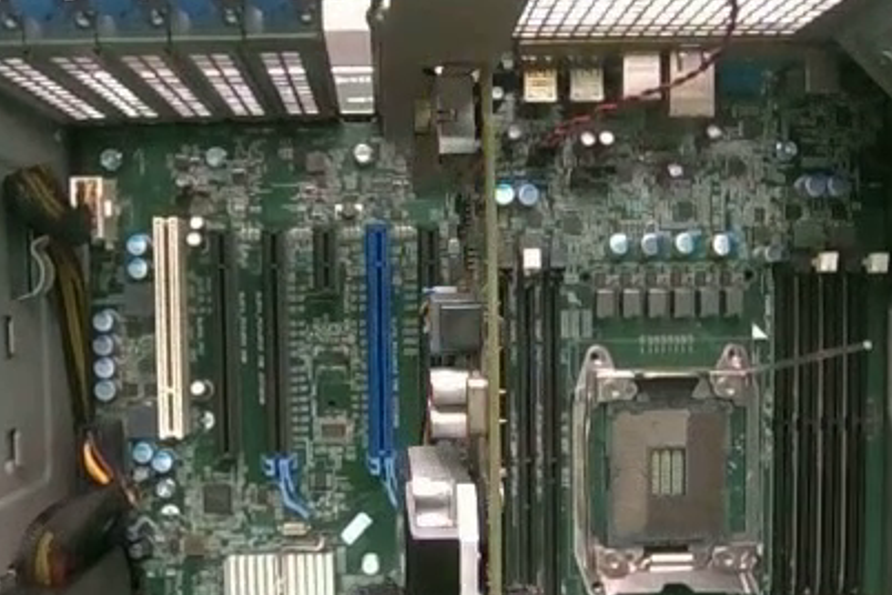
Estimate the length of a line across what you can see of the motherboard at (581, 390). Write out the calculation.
Real size ≈ 31.4 cm
Edges: (96, 390), (879, 390)
Size in the image = 879 - 96 = 783 px
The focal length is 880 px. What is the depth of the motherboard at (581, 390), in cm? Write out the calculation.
Distance = focal length · real size / size in the image = 880 · 31.4 / 783 = 35.3 cm
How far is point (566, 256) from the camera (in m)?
0.346
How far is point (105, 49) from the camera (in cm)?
24.7
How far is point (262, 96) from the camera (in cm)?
30.5
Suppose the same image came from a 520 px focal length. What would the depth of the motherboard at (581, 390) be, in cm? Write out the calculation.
Distance = focal length · real size / size in the image = 520 · 31.4 / 783 = 20.9 cm
